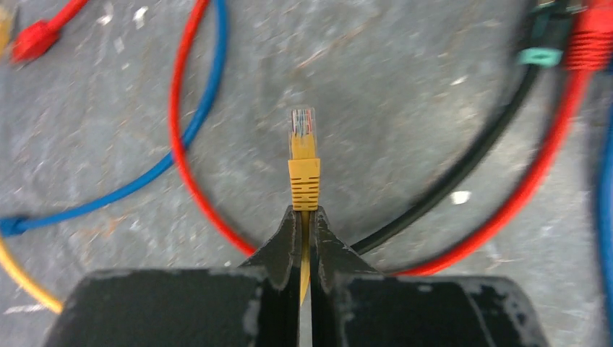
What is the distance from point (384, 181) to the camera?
0.526 feet

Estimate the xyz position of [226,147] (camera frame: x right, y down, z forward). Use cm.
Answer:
(-4.9, -1.6, 17.9)

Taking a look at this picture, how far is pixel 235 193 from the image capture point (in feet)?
0.598

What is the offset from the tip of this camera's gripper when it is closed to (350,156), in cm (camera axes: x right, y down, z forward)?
(2.2, -2.8, 1.3)

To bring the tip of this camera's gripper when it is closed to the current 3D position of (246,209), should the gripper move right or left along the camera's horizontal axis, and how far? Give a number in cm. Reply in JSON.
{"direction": "left", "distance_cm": 3.6}

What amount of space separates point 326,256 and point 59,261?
23.7 centimetres

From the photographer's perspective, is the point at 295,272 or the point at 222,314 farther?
the point at 295,272

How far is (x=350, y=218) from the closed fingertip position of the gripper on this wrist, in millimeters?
30

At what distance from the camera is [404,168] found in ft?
0.515

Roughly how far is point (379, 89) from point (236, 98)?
78 mm

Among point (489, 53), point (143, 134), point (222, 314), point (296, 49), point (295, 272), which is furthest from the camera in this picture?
point (143, 134)

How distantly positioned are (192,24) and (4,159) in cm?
17.9

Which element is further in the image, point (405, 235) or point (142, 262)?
point (142, 262)

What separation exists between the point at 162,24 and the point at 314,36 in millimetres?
90

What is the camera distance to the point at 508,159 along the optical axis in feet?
0.475

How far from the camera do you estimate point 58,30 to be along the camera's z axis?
19.6 cm

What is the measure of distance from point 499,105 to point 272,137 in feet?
0.369

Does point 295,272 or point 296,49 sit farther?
point 296,49

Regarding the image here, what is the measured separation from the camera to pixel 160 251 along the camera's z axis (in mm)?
202

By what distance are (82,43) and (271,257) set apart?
20.0 centimetres

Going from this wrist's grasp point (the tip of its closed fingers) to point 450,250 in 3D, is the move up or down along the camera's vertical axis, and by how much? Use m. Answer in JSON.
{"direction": "down", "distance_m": 0.020}

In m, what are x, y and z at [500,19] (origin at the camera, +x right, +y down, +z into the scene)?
(0.084, -0.069, 0.138)

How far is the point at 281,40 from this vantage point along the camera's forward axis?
0.534ft

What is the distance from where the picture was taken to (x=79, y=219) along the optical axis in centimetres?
21.5

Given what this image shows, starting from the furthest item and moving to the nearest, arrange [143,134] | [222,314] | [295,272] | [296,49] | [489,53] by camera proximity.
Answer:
[143,134] → [296,49] → [489,53] → [295,272] → [222,314]

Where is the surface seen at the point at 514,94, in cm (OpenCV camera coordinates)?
(9.1, -3.6, 14.0)

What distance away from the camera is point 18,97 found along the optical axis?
21.2 centimetres
